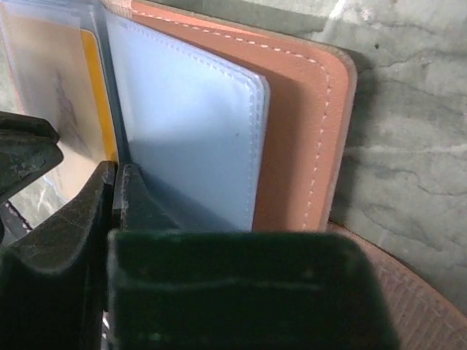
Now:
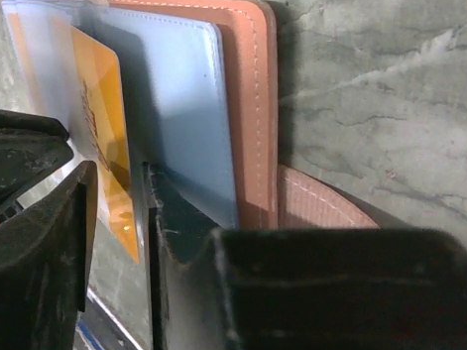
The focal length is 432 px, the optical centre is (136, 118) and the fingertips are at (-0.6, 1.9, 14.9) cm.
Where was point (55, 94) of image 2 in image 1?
[45, 94]
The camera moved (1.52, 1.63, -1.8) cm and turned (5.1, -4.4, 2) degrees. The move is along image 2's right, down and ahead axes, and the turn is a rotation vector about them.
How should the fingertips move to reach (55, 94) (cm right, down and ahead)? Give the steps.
In image 1: (45, 94)
Lens distortion: small
With the camera's turn undone = (45, 94) rotated by (-5.1, 4.4, -2) degrees = (79, 135)
Disparity in y = 135 − 94 = 41 px
Pixels from centre = 135 − 118 = 17 px
Depth = (focal length × move down − pixels from centre × move ahead) / disparity = (432 × 1.63 − 17 × (-1.8)) / 41 = (704.16 − (-30.6)) / 41 = 734.76 / 41 = 17.9 cm
Right of the camera = (x − centre x) × depth / focal length = (55 − 136) × 17.9 / 432 = -3.4 cm
Down from the camera = (y − centre y) × depth / focal length = (94 − 118) × 17.9 / 432 = -1.0 cm
From the fingertips = (right, down, depth) − fingertips = (-3.4, -1.0, 17.9) − (-0.6, 1.9, 14.9) = (-2.8, -2.9, 3.0) cm
Is that point where the fingertips would close? no
